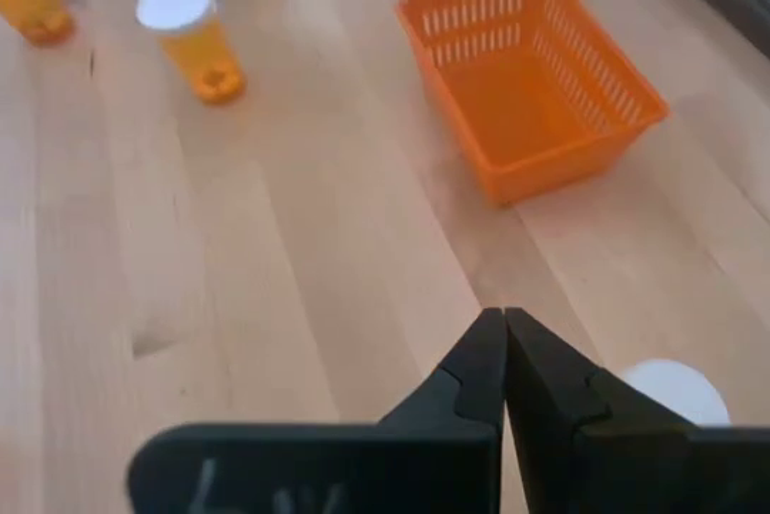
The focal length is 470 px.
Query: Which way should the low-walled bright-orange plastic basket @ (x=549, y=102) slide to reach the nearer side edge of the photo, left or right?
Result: Right
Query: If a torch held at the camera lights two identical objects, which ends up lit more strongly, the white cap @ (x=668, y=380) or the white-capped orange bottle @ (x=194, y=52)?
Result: The white cap
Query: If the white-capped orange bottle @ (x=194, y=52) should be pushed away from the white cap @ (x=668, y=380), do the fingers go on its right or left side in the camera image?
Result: Right
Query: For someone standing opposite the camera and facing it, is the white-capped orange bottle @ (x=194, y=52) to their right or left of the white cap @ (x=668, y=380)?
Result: Right
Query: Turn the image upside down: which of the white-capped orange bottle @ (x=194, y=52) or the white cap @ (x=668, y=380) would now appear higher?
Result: The white cap
